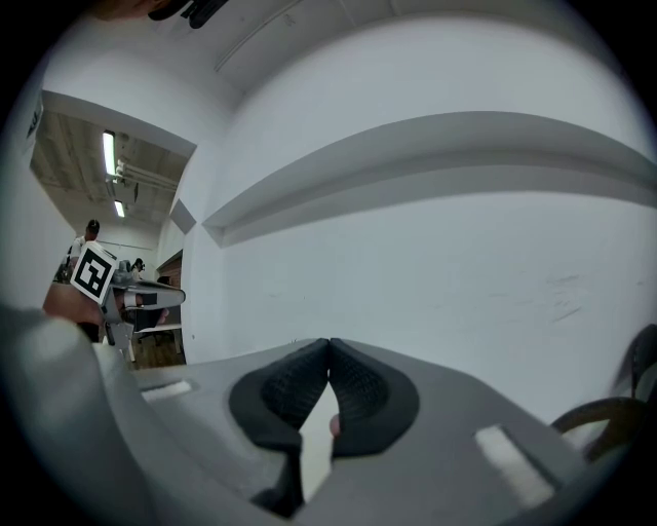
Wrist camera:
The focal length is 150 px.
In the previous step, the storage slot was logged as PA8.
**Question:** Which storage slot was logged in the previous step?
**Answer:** PA8

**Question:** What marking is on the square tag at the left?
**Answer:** It has a blocky black and white pattern, like a printed tracking marker.

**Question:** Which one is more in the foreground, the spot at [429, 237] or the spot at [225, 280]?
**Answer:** The spot at [429, 237]

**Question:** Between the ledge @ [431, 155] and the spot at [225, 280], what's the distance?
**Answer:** 123.0 cm

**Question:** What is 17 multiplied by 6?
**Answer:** 102

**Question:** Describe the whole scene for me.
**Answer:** A wide, rounded view shows a plain white wall with a long overhang running across it. On the left, an opening leads to another room with bright ceiling lights and some people or equipment. A gripper is in the foreground.

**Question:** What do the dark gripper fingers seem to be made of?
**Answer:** They seem to be made of black rubber or a soft plastic.

